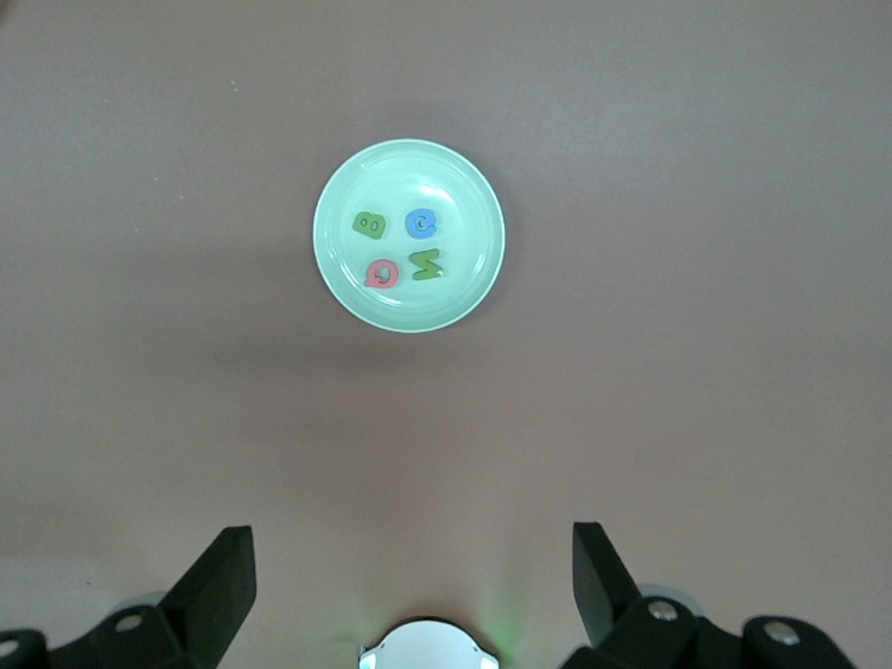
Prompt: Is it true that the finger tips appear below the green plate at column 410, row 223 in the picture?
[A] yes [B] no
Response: [A]

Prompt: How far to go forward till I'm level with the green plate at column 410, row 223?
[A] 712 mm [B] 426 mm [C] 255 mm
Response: [B]

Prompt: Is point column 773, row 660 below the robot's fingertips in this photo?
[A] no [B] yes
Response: [B]

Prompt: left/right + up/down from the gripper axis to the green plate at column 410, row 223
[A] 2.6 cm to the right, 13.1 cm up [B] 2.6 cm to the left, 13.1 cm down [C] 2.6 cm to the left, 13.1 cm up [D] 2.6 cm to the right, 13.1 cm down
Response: [C]

